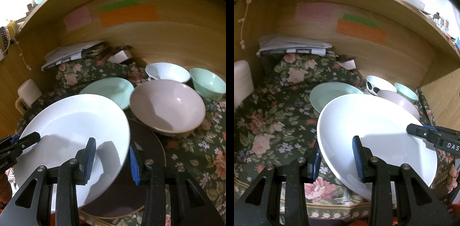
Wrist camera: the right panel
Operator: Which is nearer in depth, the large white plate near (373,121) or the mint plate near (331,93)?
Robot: the large white plate
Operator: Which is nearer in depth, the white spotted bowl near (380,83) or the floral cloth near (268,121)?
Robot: the floral cloth
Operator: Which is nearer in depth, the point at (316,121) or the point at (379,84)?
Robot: the point at (316,121)
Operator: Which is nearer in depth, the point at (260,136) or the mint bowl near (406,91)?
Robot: the point at (260,136)
